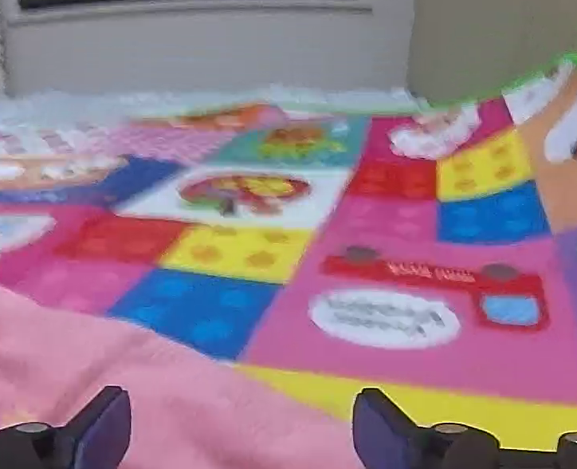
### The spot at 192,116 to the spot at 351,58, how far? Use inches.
Just about 54.5 inches.

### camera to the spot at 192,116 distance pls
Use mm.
Looks like 988 millimeters.

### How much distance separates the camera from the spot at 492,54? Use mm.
I'd say 834 millimeters.

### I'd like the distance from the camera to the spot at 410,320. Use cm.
Estimated at 35.7 centimeters.

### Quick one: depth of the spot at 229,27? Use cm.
It's about 221.1 centimeters away.

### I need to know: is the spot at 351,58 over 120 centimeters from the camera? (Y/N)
Y

